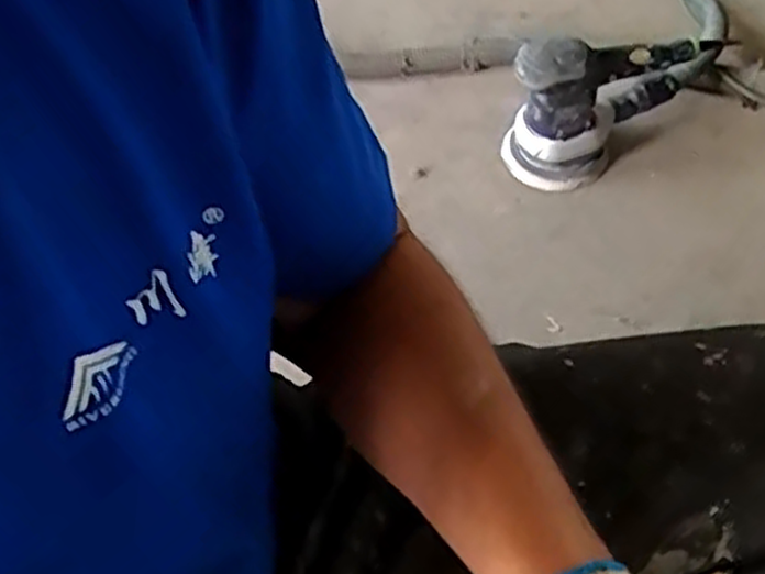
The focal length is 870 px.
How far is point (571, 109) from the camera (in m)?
1.08
